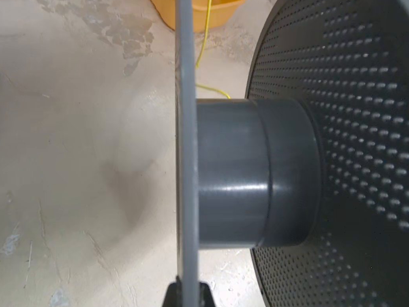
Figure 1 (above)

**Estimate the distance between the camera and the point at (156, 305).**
The distance from the camera to the point at (156, 305) is 0.293 m.

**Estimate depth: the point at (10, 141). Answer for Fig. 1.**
The distance between the lens and the point at (10, 141) is 0.285 m.

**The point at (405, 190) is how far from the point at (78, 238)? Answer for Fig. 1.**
Between the point at (78, 238) and the point at (405, 190), the distance is 0.291 m.

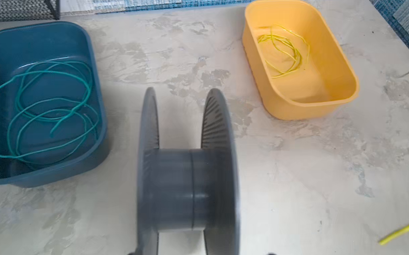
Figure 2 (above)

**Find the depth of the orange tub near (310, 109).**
The depth of the orange tub near (310, 109) is 0.372 m.

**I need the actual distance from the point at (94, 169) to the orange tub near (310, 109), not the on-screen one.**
The straight-line distance between the point at (94, 169) and the orange tub near (310, 109) is 0.353 m.

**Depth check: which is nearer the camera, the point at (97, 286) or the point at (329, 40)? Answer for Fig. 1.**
For the point at (97, 286) versus the point at (329, 40), closer to the camera is the point at (329, 40).

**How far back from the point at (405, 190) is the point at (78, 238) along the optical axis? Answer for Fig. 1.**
The distance from the camera to the point at (78, 238) exceeds that to the point at (405, 190) by 0.205 m.

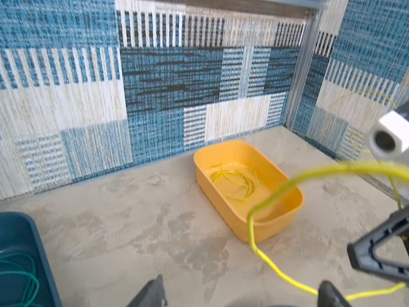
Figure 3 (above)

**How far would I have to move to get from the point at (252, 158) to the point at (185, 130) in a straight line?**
Straight-line distance, the point at (252, 158) to the point at (185, 130): 0.201 m.

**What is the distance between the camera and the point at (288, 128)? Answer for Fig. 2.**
The point at (288, 128) is at a depth of 0.413 m.

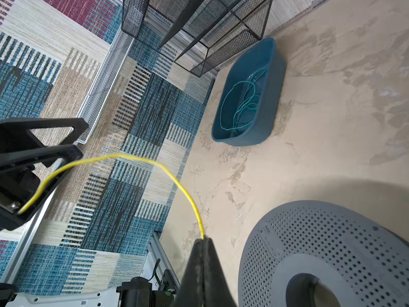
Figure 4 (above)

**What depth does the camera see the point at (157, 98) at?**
The depth at the point at (157, 98) is 0.713 m.

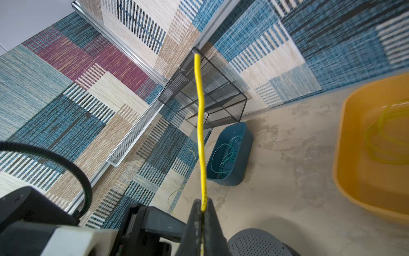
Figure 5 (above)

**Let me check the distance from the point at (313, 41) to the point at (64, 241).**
Taking depth into account, the point at (313, 41) and the point at (64, 241) are 0.567 m apart.

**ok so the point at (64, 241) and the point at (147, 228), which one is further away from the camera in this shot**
Of the point at (64, 241) and the point at (147, 228), the camera is farther from the point at (147, 228).

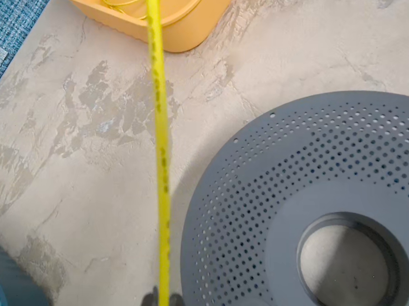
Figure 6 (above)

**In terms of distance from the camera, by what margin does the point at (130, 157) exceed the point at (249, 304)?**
In this image, the point at (130, 157) is behind the point at (249, 304) by roughly 0.136 m.

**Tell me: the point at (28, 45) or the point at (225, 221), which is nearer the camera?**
Checking the point at (28, 45) against the point at (225, 221), the one with less depth is the point at (225, 221).

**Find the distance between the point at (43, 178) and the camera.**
Looking through the camera, the point at (43, 178) is about 0.357 m away.

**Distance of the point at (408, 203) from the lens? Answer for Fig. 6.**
The point at (408, 203) lies at roughly 0.182 m from the camera.

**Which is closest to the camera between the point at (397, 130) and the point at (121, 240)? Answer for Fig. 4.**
Comparing the point at (397, 130) with the point at (121, 240), the nearer to the camera is the point at (397, 130).

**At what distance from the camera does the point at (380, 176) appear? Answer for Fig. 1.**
The estimated depth of the point at (380, 176) from the camera is 0.084 m.

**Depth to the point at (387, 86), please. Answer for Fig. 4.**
The point at (387, 86) is at a depth of 0.237 m.

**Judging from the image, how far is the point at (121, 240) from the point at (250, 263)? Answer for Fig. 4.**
The 3D distance between the point at (121, 240) and the point at (250, 263) comes to 0.618 m.

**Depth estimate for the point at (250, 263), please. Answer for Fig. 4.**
The image puts the point at (250, 263) at a depth of 0.244 m.

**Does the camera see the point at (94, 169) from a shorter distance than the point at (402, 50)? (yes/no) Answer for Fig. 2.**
yes

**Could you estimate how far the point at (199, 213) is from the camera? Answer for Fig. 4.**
Relative to the camera, the point at (199, 213) sits at a depth of 0.502 m.

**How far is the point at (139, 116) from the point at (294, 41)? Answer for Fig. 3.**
The vector from the point at (139, 116) to the point at (294, 41) has a length of 0.518 m.

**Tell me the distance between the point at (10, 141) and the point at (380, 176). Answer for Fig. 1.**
Between the point at (10, 141) and the point at (380, 176), the distance is 0.337 m.

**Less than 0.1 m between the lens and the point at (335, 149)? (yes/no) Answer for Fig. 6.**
no

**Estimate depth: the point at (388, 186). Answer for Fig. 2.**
Looking through the camera, the point at (388, 186) is about 0.384 m away.

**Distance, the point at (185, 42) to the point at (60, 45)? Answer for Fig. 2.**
The point at (185, 42) and the point at (60, 45) sit about 0.230 m from each other.

